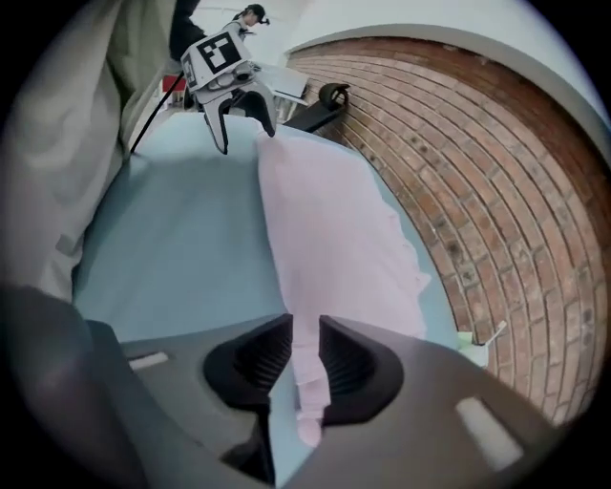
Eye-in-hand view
(1) Tell me how far into the scene the shirt at pixel (328, 220) sits, measured from the camera. (Unit: cm) Just the number.
Solution: 23.4
(2) So how far is point (334, 208) from the shirt at pixel (328, 220) (cm)? Just the number.
Solution: 2.5
(3) For point (314, 255) and point (218, 285), how much farther from the camera is the first (cm)? Just the number.
Solution: 4.5
